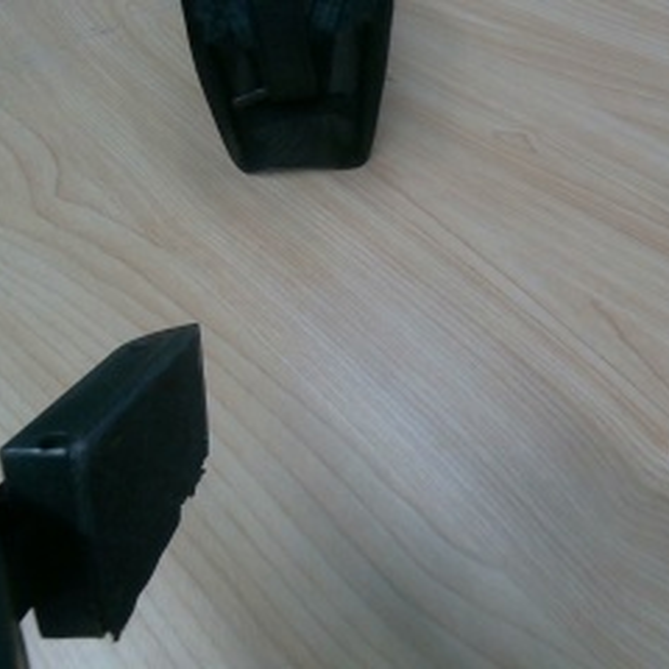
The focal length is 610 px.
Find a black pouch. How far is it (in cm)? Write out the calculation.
Location: (288, 73)
Opposite edges: (202, 86), (383, 86)
Span in the image = 383 − 202 = 181 px
True span ≈ 6.8 cm
Depth = focal length × true span / span in the image = 610 × 6.8 / 181 = 22.9 cm
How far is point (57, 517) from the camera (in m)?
0.06
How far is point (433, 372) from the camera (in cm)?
19.4
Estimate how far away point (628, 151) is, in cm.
26.5
